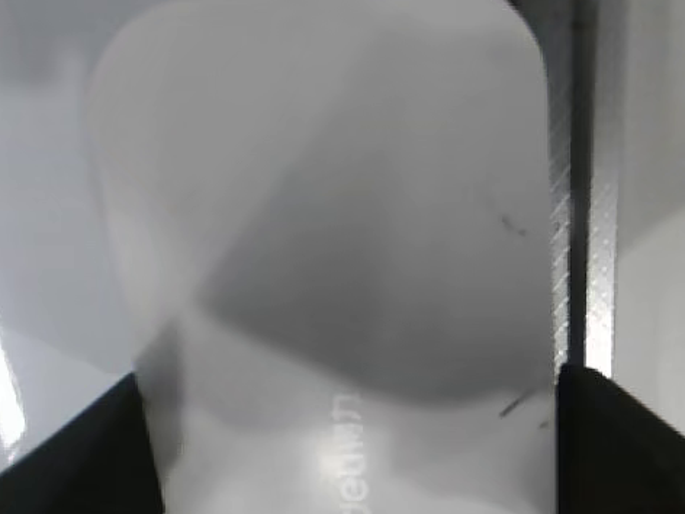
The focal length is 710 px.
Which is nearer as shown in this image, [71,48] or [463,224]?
[463,224]

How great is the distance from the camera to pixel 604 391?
0.105 metres

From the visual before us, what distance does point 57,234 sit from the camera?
0.446ft

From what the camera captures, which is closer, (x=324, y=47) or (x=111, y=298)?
(x=324, y=47)

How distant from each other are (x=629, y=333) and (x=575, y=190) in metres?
0.038

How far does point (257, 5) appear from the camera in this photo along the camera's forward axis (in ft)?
0.311

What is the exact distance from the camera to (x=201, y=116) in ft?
0.321

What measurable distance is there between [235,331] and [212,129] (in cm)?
2.9

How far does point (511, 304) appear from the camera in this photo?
9.9 cm

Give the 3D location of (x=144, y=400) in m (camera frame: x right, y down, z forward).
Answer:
(-0.029, 0.021, 0.107)

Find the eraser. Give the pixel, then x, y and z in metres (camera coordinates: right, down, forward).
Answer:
(333,308), at (-0.001, 0.007, 0.100)

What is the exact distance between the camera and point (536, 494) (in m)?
0.108

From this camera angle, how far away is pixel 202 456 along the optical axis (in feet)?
0.356

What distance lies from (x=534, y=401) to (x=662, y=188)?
56 millimetres

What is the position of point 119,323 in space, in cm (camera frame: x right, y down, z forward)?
(-4.3, 1.3, 14.1)

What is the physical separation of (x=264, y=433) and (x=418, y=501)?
2.6 centimetres

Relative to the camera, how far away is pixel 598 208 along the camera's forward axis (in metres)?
0.132
